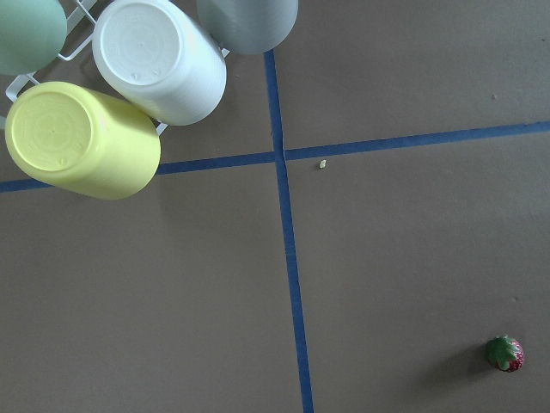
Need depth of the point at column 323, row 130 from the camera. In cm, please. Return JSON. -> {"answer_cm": 37.4}
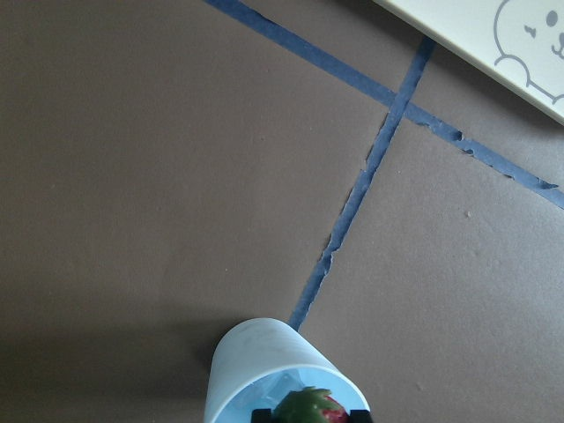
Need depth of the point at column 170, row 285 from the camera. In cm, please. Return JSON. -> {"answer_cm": 23.8}
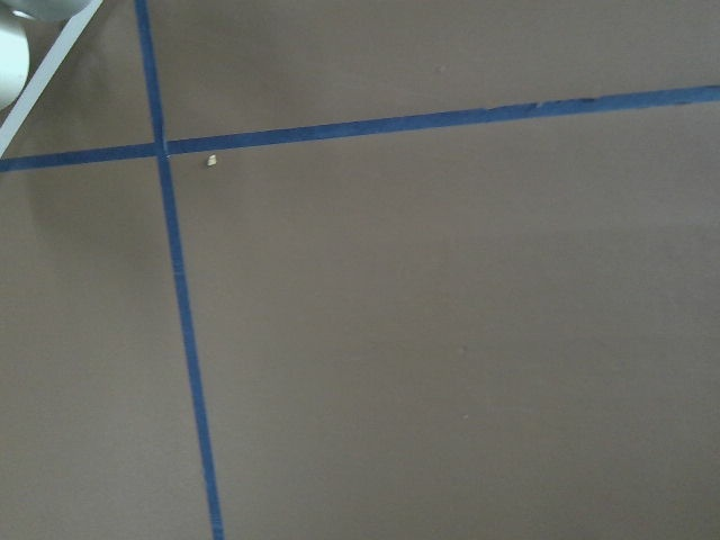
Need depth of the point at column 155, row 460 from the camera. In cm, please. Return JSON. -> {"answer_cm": 41.9}
